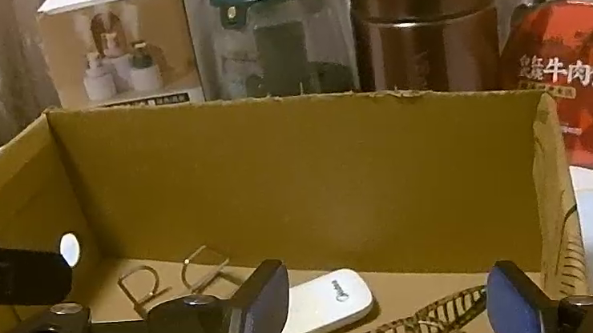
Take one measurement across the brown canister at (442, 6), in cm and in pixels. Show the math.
True size: about 10.6 cm
Edges: (352, 16), (492, 2)
Apparent size = sqrt((492 - 352)^2 + (16 - 2)^2) = 141 px
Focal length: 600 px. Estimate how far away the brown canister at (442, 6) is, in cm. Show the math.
Distance = focal length * true size / apparent size = 600 * 10.6 / 141 = 45.1 cm
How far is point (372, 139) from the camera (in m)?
0.34
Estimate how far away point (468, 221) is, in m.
0.36
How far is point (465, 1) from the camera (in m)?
0.42
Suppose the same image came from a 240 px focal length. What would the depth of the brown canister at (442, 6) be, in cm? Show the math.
Distance = focal length * true size / apparent size = 240 * 10.6 / 141 = 18.0 cm
